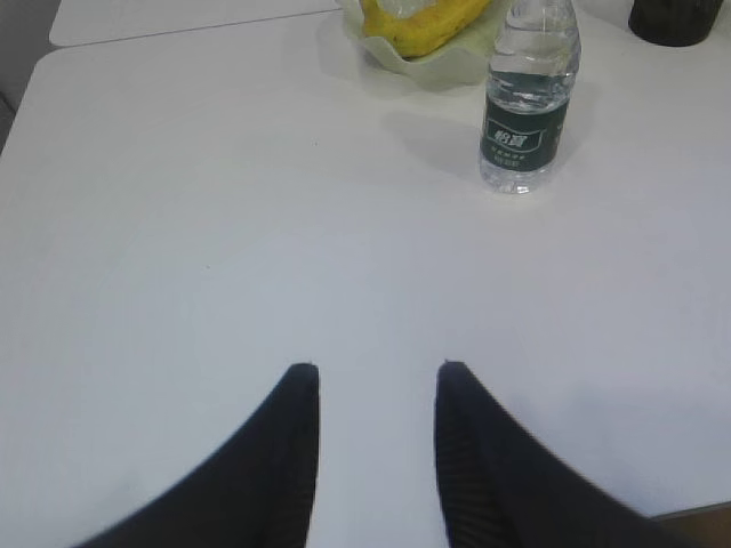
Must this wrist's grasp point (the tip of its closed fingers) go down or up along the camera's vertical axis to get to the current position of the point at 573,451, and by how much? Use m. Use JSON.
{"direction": "down", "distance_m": 0.078}

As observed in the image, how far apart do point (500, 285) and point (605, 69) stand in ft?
0.940

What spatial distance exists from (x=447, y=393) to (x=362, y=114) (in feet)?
1.506

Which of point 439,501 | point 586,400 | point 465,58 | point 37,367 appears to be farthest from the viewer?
point 465,58

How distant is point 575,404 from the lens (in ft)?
1.130

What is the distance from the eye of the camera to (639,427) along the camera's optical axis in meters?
0.333

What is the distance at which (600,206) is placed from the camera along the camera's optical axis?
1.443 ft

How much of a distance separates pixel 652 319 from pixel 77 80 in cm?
58.9

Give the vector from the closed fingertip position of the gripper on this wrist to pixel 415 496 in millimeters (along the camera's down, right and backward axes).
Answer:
(101, 25, -199)

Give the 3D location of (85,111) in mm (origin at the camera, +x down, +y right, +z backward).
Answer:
(-143, -280, -563)

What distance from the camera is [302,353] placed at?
37.9 centimetres

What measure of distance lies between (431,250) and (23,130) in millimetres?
419

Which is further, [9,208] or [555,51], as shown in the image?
[9,208]

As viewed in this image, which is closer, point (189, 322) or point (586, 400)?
point (586, 400)

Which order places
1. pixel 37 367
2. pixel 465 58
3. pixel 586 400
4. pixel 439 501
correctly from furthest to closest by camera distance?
pixel 465 58 > pixel 37 367 > pixel 586 400 > pixel 439 501

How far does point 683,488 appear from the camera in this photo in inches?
12.29

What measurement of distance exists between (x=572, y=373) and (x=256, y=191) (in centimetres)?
28.6

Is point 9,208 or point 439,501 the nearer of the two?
point 439,501

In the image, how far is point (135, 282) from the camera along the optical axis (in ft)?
1.399

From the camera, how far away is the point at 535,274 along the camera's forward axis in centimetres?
40.4

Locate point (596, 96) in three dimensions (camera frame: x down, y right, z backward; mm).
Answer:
(-147, 213, -524)

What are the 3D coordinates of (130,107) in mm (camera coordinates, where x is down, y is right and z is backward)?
(-147, -234, -563)

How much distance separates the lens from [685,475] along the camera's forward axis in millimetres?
316

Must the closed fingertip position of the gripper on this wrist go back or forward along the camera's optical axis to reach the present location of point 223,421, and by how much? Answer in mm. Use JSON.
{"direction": "forward", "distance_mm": 234}

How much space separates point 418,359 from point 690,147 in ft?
0.991

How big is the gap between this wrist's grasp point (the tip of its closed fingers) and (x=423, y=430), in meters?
0.234

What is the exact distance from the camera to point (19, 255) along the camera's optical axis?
451 millimetres
